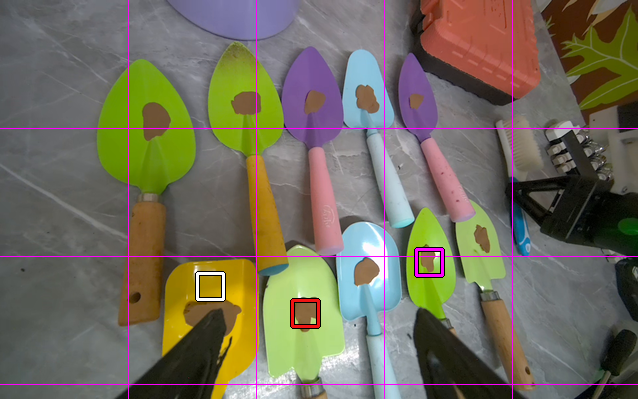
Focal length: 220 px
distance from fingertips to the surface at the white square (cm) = 12.1
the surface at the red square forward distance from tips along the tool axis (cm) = 7.7
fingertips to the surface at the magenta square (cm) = 20.8
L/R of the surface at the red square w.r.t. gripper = left
